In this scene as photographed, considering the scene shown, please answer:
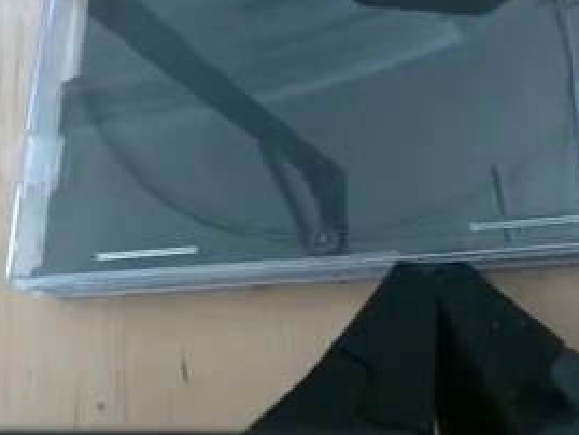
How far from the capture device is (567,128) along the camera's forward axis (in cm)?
10.2

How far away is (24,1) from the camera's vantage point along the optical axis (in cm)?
15.4

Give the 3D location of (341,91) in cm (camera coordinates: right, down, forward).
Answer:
(0.9, -2.2, 12.1)

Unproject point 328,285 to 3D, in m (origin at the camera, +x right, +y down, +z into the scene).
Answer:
(0.006, 0.011, 0.111)

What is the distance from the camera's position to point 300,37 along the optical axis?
127mm

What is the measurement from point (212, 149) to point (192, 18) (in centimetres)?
2.8

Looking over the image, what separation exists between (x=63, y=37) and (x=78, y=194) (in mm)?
35

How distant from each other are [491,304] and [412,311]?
0.010m

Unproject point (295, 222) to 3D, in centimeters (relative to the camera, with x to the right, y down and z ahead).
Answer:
(0.1, 0.1, 11.7)

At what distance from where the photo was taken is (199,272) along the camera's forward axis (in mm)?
121

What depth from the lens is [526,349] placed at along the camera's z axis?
7.3 cm

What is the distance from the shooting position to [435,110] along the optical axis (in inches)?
4.44

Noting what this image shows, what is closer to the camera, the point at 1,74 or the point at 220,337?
the point at 220,337

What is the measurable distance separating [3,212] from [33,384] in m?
0.035

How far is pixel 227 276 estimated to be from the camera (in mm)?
119

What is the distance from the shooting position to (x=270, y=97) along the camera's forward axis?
12.6 cm

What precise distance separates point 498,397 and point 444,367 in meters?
0.020

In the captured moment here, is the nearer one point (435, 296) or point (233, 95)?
point (435, 296)

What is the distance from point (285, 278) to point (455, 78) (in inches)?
1.71

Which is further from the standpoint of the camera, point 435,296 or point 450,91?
point 450,91

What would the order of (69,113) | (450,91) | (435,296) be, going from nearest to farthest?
(435,296) → (450,91) → (69,113)

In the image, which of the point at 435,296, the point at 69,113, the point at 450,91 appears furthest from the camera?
the point at 69,113

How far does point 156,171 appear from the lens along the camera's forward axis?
131mm
